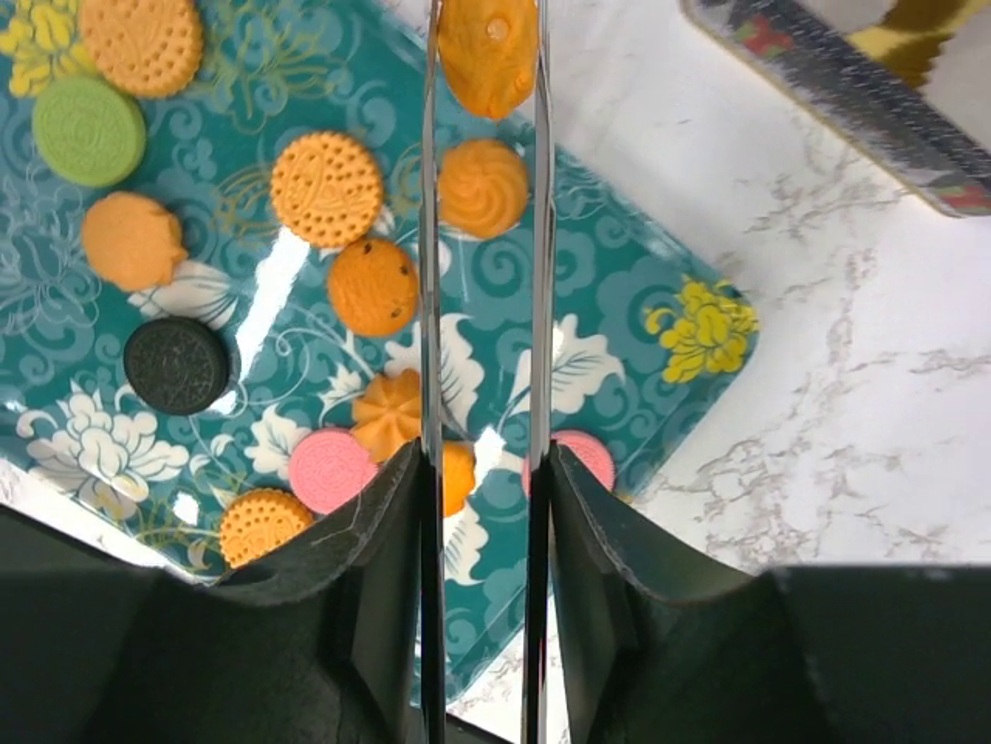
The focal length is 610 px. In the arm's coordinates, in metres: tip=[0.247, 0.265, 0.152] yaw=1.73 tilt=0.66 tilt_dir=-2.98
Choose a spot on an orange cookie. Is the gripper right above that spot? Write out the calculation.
Orange cookie: at (329, 192)
Going straight down, the gripper lands at: (487, 358)
Offset right in the image ≈ -0.067 m
Offset up in the image ≈ 0.075 m
Image right, in the arm's axes = (cos(yaw), sin(yaw)) = (cos(1.73), sin(1.73)) = (-0.159, 0.987)
Image up, in the arm's axes = (-sin(yaw), cos(yaw)) = (-0.987, -0.159)
Move = offset right × image right + offset up × image up = -0.067 × (-0.159, 0.987) + 0.075 × (-0.987, -0.159) = (-0.063, -0.078) m
Goal = tip + move = (0.247, 0.265) + (-0.063, -0.078) = (0.184, 0.187) m
Distance to move = √((-0.063)² + (-0.078)²) = 0.100 m
Lined up (within 0.02 m)? 0.100 ≥ 0.02, so no
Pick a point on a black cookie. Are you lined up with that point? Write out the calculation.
Black cookie: at (177, 365)
Going straight down, the gripper lands at: (487, 358)
Offset right in the image ≈ -0.140 m
Offset up in the image ≈ 0.001 m
Image right, in the arm's axes = (cos(yaw), sin(yaw)) = (cos(1.73), sin(1.73)) = (-0.159, 0.987)
Image up, in the arm's axes = (-sin(yaw), cos(yaw)) = (-0.987, -0.159)
Move = offset right × image right + offset up × image up = -0.140 × (-0.159, 0.987) + 0.001 × (-0.987, -0.159) = (0.021, -0.138) m
Goal = tip + move = (0.247, 0.265) + (0.021, -0.138) = (0.268, 0.127) m
Distance to move = √(0.021² + (-0.138)²) = 0.140 m
Lined up (within 0.02 m)? 0.140 ≥ 0.02, so no
